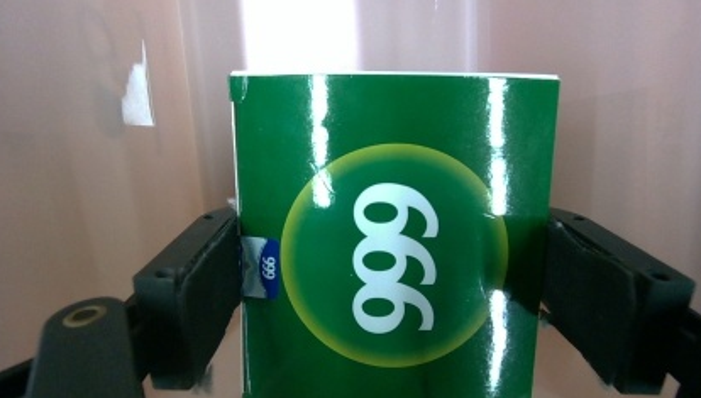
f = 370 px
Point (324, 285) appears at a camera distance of 8.8 cm.
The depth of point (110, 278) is 17.5 cm.
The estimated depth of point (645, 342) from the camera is 6.4 cm.
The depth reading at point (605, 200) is 17.3 cm.
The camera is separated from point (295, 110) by 8.3 cm.
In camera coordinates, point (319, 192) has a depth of 8.5 cm.
